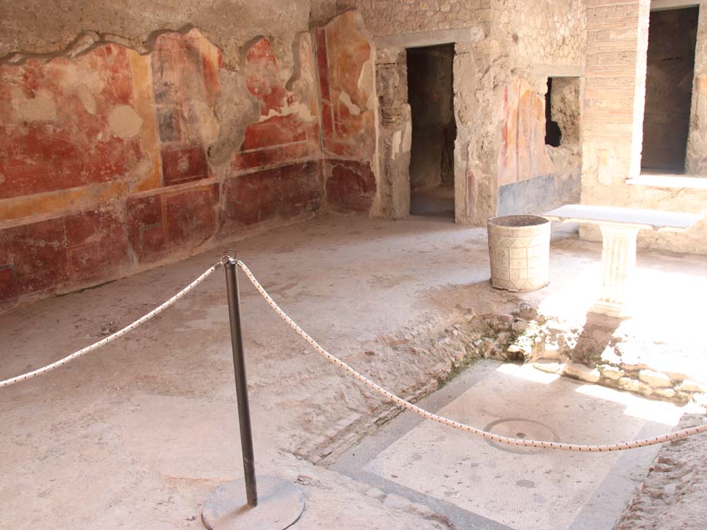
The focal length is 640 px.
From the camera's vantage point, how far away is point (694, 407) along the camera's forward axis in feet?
12.1

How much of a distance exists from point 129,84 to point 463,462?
4.41 meters

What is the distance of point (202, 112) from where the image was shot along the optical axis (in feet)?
21.1

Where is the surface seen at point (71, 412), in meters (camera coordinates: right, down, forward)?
(-1.54, 0.81, 3.49)

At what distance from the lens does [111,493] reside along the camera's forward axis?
2.75 meters

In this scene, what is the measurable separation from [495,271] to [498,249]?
192 mm

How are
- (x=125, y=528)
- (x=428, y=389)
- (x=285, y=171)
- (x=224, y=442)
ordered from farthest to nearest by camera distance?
(x=285, y=171) > (x=428, y=389) > (x=224, y=442) > (x=125, y=528)

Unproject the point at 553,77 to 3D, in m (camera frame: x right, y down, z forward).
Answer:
(2.81, -2.62, 8.96)

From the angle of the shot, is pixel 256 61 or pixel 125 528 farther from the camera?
pixel 256 61

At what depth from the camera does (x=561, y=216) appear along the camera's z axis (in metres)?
4.82

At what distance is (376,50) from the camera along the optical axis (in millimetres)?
7379

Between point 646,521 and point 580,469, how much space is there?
2.61ft

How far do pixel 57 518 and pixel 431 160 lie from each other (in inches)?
348

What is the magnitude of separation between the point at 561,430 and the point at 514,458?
424 mm

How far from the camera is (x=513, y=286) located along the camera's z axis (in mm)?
5065

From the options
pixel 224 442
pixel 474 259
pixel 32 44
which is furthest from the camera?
pixel 474 259

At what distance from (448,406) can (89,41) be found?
423 centimetres

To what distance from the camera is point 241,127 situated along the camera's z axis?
6.89 m

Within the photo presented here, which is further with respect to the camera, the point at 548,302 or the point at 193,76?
the point at 193,76

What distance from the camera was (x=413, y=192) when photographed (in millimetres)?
10010

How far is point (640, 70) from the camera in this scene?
18.9ft

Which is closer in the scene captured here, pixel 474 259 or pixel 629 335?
pixel 629 335

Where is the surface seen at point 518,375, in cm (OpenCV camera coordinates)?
(113, 76, 439)
